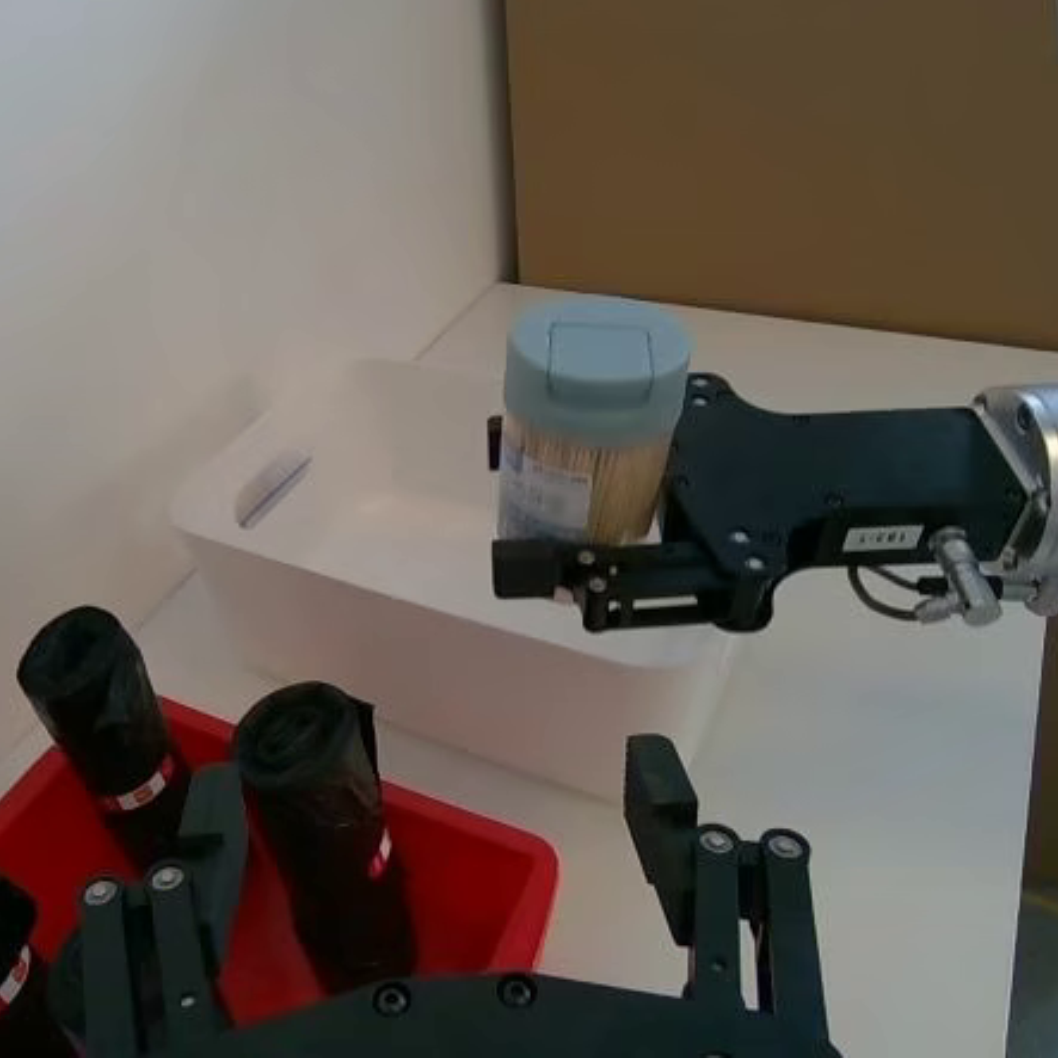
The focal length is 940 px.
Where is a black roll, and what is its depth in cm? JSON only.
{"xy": [304, 746], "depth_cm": 31.9}
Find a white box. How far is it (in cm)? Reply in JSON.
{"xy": [335, 526], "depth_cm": 65.5}
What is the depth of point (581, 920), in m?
0.426
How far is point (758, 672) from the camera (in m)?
0.532
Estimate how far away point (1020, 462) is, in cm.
27.1
